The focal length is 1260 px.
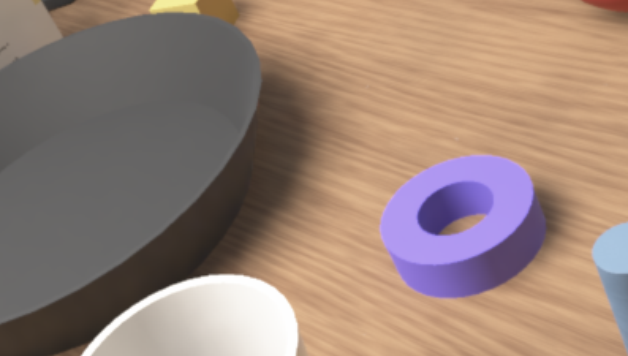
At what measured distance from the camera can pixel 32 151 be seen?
71.8 cm

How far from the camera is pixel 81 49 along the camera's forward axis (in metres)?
0.715

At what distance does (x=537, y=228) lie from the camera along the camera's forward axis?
0.502 m

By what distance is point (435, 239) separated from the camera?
50.3 cm

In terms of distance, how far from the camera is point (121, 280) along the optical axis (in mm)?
537

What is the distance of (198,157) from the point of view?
25.36 inches

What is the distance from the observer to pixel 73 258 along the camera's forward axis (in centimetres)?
61.8

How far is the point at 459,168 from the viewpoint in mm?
531
